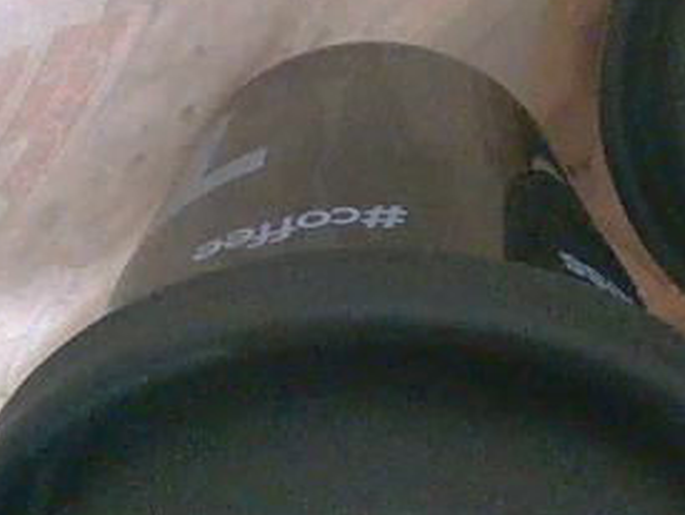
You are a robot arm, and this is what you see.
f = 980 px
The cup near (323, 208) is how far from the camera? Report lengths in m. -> It's about 0.105 metres away.
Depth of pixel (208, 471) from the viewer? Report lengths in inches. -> Roughly 3.2 inches from the viewpoint.
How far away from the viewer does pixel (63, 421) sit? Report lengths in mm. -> Close to 89 millimetres.
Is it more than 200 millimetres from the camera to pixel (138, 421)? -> no
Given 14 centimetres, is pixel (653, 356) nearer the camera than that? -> yes
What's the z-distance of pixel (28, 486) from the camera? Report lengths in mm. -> 94 millimetres.
